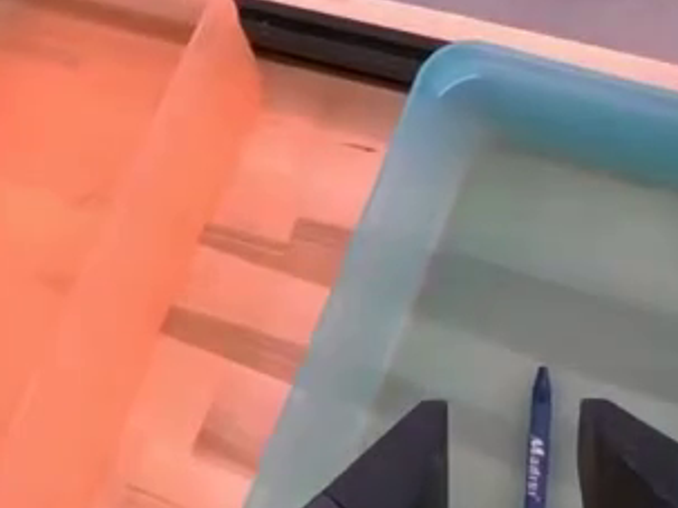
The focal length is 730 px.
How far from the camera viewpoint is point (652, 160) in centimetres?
27.7

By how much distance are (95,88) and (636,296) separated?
290mm

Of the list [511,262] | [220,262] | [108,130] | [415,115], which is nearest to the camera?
[415,115]

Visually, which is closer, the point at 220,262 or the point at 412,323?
the point at 412,323

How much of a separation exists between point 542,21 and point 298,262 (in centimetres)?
96.8

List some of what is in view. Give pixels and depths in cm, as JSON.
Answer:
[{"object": "dark blue crayon", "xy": [531, 477], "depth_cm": 26.6}]

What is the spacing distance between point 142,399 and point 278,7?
18.9 cm

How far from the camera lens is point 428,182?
300 mm

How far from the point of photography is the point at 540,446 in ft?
0.880

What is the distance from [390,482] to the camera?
0.246ft

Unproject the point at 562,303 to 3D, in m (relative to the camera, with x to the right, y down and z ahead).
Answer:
(0.092, 0.020, 0.287)

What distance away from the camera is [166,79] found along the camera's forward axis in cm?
38.7

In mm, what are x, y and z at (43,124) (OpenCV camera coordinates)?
(-148, -65, 404)

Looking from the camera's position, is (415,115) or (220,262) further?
(220,262)

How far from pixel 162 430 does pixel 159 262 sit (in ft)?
0.242

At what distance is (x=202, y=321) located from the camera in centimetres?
33.9

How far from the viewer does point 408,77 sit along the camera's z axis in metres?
0.329

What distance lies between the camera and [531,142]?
1.010ft
